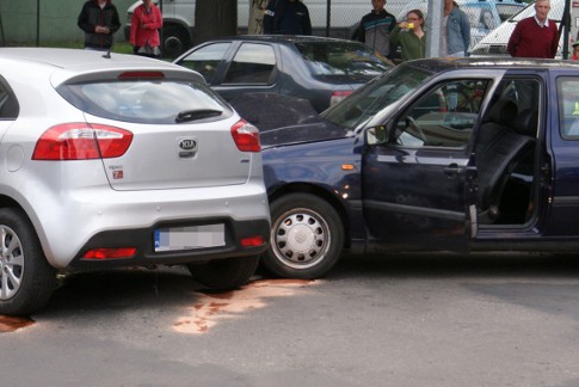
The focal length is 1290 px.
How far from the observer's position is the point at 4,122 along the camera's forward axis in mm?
7931

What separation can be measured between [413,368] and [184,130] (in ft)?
6.83

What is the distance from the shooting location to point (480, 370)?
6.87m

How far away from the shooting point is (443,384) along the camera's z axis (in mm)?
6594

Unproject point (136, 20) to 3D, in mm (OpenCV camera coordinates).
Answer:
(-2466, -2783, 20847)

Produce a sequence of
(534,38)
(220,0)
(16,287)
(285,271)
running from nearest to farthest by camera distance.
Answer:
(16,287), (285,271), (534,38), (220,0)

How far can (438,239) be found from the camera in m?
9.02

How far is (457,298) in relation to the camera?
28.8 feet

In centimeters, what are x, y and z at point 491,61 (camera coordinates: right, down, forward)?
(152, -99, 971)

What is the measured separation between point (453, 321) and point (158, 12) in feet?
46.0

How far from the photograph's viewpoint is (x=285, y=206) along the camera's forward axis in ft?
29.7

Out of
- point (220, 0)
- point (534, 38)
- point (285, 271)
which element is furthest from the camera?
point (220, 0)

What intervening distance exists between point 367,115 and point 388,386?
3.46 metres

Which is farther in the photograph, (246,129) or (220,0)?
(220,0)

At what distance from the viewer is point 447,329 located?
7.82 meters

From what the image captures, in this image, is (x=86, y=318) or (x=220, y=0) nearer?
(x=86, y=318)

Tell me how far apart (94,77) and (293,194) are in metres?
1.84

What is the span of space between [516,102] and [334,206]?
1.67 m

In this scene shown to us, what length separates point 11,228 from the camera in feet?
25.3

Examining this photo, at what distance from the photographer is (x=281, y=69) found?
1390 centimetres

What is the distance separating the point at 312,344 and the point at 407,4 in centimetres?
2111

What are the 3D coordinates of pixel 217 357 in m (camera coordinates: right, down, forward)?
(-0.39, 0.89, 7.00)

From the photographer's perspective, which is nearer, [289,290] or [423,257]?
[289,290]
